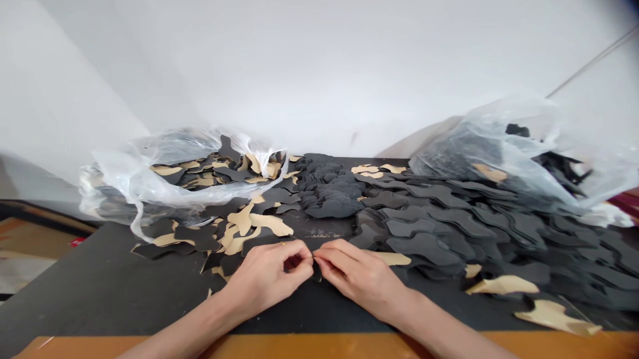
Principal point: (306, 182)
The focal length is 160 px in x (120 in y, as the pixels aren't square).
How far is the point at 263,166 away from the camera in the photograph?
1.188 feet

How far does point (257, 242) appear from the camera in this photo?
0.920ft

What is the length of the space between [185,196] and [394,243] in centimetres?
36.1

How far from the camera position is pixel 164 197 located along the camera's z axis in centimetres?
25.0

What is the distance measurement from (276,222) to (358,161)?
15.89 inches

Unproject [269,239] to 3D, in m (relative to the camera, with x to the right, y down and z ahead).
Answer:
(-0.068, 0.139, 0.291)

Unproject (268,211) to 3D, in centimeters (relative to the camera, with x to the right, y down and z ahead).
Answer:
(-8.6, 8.6, 35.6)

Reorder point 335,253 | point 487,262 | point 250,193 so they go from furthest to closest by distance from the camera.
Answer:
point 250,193, point 487,262, point 335,253

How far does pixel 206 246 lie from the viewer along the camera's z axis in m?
0.265

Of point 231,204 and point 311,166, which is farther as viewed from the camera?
point 311,166

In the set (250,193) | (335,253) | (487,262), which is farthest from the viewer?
(250,193)

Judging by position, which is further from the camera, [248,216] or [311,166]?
[311,166]

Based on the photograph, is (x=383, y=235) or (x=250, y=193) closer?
(x=383, y=235)

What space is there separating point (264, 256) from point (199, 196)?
192 mm

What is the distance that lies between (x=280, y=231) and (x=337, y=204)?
0.134m

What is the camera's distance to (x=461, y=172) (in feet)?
1.261

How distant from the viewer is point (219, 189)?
0.325 meters

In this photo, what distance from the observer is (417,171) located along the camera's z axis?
1.639ft

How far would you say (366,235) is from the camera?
0.281m

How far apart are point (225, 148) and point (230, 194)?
0.529ft

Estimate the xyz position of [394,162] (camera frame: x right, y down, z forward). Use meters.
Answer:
(0.329, -0.100, 0.584)

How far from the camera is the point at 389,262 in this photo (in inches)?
9.96

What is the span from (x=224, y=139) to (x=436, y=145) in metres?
0.576
